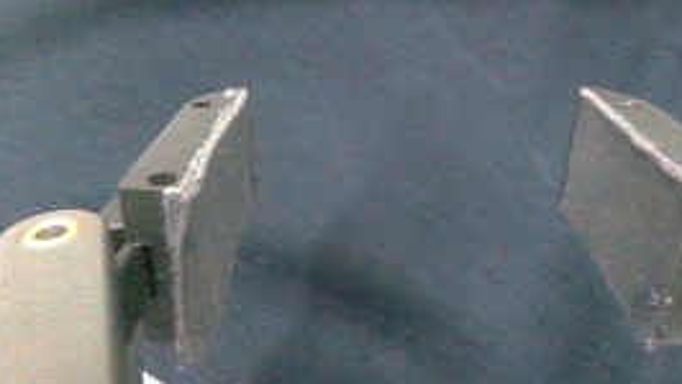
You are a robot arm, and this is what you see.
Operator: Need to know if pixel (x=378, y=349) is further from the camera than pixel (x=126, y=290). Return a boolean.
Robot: true
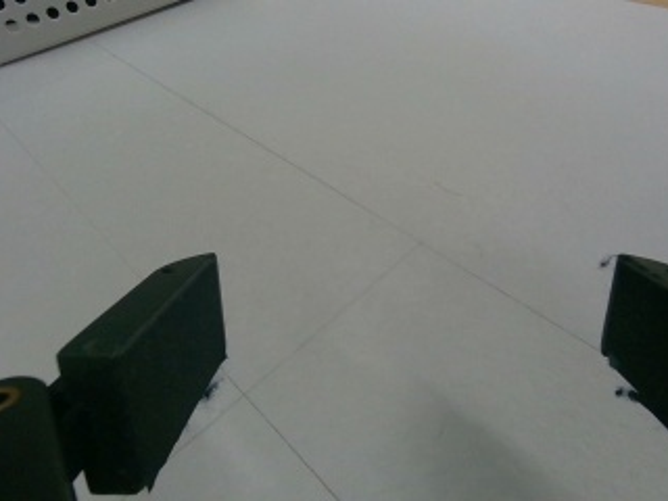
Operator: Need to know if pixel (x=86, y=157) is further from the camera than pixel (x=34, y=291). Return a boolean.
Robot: true
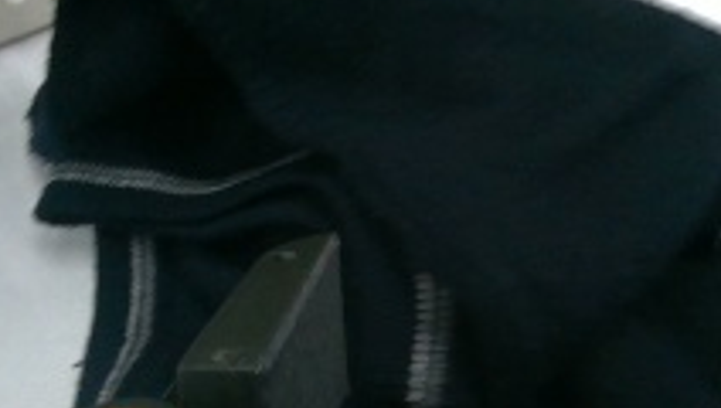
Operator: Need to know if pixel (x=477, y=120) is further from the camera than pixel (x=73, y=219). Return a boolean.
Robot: false
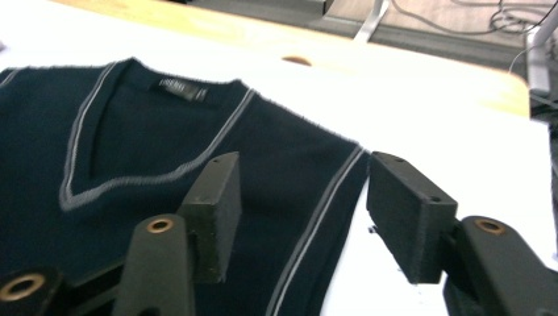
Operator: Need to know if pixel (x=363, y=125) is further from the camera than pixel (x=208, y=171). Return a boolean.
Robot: true
